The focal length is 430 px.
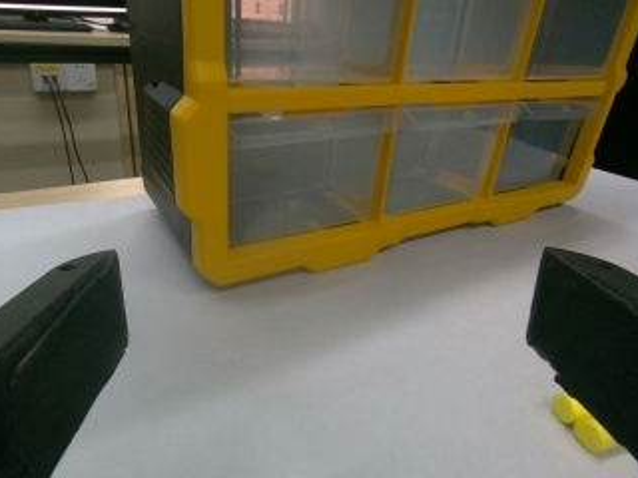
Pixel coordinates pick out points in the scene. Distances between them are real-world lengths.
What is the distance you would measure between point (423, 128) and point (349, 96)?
6.2 centimetres

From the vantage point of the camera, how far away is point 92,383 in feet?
0.25

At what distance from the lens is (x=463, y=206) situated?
0.36 metres

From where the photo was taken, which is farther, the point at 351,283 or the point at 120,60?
the point at 120,60

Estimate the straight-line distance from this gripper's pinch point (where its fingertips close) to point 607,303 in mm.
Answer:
60

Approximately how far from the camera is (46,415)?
63 mm

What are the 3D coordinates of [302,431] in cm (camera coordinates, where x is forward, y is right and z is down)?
(18.1, -0.7, 8.1)

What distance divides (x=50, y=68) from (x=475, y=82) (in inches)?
49.13

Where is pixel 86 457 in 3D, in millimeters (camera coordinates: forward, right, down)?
(156, -88, 83)

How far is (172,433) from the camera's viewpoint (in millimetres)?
171

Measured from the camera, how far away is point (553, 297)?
0.291 ft

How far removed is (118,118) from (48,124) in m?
0.20

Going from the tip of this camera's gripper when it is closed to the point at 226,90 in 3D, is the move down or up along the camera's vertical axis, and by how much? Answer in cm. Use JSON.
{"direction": "up", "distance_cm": 7.9}

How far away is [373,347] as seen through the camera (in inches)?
9.14

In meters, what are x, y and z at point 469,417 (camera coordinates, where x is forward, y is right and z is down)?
(0.199, 0.067, 0.080)

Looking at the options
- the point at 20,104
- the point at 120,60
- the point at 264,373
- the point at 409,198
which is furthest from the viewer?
the point at 20,104

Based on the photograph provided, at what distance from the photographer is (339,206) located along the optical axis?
0.30 m

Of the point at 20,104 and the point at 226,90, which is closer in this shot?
the point at 226,90

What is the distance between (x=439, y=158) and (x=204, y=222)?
19.5 cm

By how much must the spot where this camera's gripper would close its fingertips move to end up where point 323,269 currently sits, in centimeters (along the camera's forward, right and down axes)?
(18.1, 0.2, 1.4)

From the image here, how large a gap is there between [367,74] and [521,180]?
21.7 centimetres

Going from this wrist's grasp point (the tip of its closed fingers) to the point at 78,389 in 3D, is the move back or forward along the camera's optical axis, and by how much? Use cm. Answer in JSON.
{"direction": "back", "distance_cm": 4.2}

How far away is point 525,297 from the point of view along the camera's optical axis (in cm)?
29.3

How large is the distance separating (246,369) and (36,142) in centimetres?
132.8

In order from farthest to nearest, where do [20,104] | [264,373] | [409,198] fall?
[20,104]
[409,198]
[264,373]

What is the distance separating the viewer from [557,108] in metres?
0.37

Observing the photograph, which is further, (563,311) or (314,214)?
(314,214)
